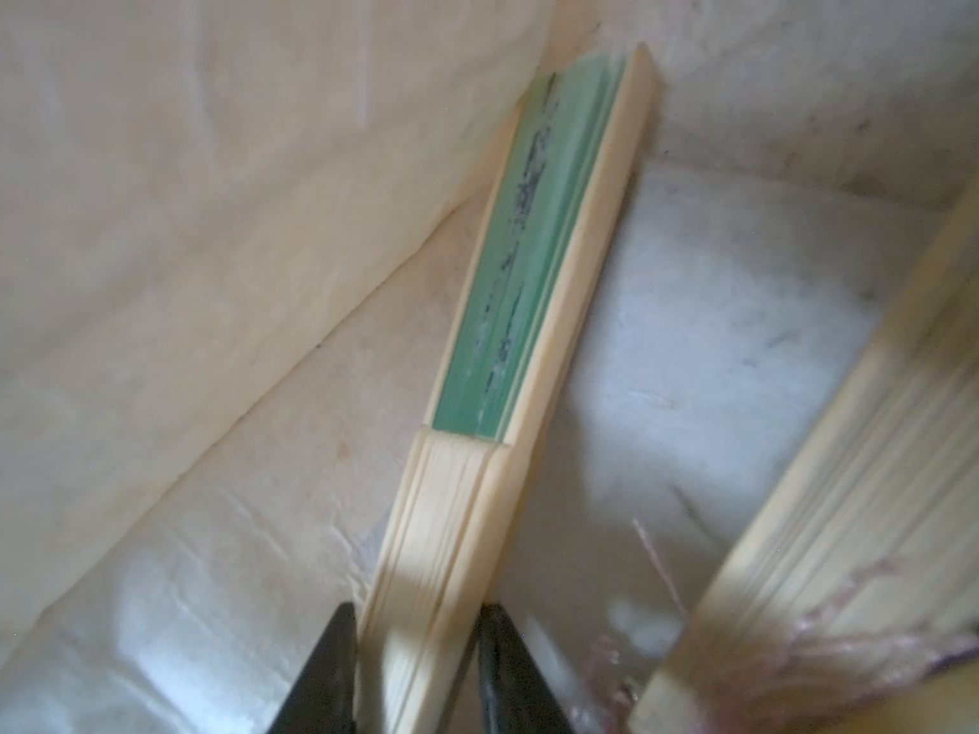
Q1. Across and up/down, how far is the green fan at (510, 277) from where the TCP is pointing? [millimetres] Format: JSON Positive means right and down.
A1. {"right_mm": 18, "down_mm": -63}

Q2. Along the approach vector, what's the offset from the TCP to the green fan at (510, 277)? [millimetres] Format: JSON
A2. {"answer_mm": 39}

